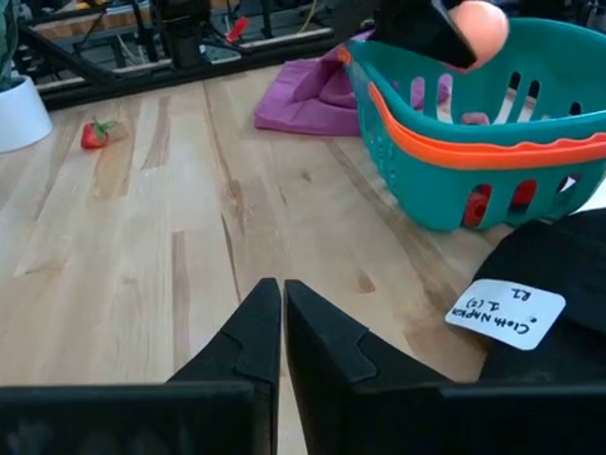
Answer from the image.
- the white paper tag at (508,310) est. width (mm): 46
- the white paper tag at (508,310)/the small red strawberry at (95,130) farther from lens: small red strawberry
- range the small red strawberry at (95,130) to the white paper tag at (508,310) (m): 0.476
